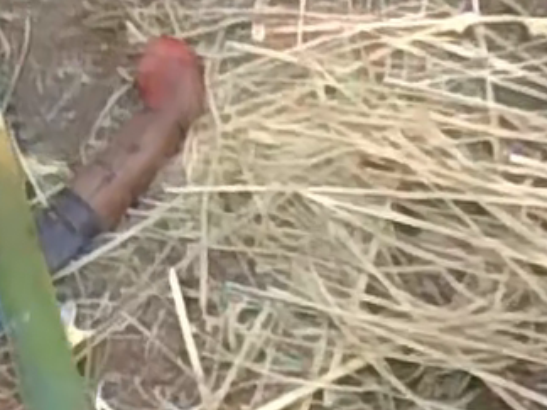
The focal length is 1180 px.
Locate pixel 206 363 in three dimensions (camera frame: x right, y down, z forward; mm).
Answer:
(-35, 84, 630)

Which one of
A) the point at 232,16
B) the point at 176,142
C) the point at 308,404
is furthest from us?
the point at 232,16

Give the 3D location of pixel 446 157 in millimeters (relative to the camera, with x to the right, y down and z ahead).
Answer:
(102, -28, 709)

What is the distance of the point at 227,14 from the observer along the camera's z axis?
2.553 ft

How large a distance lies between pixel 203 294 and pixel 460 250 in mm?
147

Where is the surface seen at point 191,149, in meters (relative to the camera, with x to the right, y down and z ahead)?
(-0.049, -0.034, 0.711)

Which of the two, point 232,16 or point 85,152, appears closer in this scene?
point 85,152

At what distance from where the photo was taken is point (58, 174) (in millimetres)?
703

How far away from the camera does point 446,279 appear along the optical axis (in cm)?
66.8

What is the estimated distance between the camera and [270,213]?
2.219ft

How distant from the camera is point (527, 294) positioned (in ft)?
2.180

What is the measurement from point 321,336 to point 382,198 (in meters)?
0.097

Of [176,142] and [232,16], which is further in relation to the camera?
[232,16]

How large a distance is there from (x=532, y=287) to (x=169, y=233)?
0.666ft

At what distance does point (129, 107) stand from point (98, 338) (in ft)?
0.508

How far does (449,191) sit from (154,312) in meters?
0.185

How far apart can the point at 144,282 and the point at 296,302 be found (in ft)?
0.284

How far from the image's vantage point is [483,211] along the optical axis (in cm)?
68.9

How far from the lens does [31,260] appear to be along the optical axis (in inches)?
25.40

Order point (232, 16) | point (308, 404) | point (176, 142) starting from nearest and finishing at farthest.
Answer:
point (308, 404)
point (176, 142)
point (232, 16)

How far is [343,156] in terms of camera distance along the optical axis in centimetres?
69.8

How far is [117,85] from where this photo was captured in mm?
734

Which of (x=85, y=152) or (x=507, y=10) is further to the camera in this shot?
(x=507, y=10)
